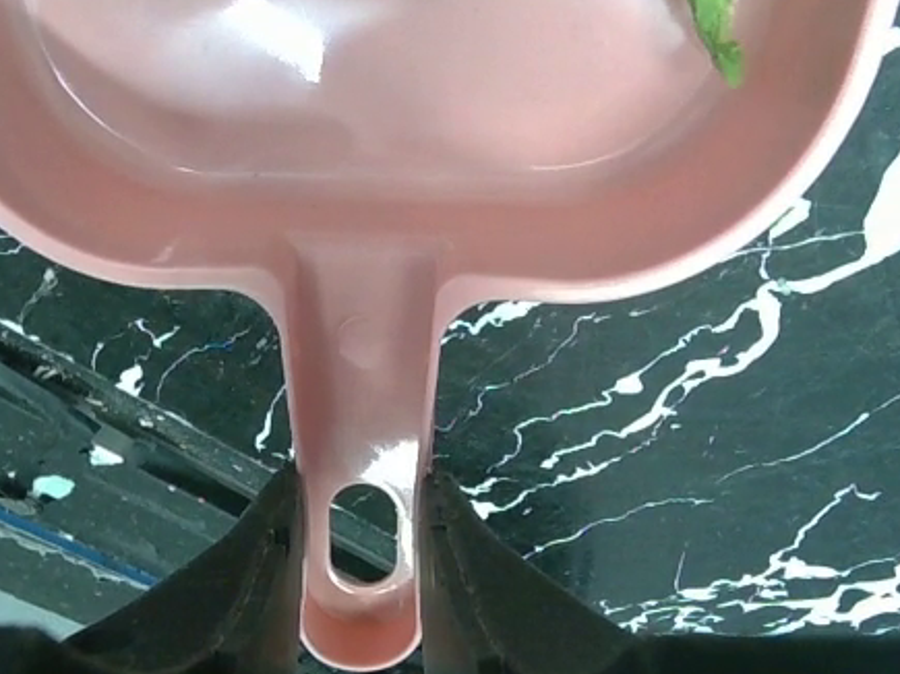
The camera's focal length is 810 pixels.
i wonder if the handle is wider than 0.5in
Yes or no? Answer: Yes.
Between the pink dustpan at pixel (x=383, y=102) and the handle at pixel (x=361, y=333), what's the distance? Answer: It comes to 1.6in.
What's the camera's distance to the handle? Answer: Approximately 5.5in.
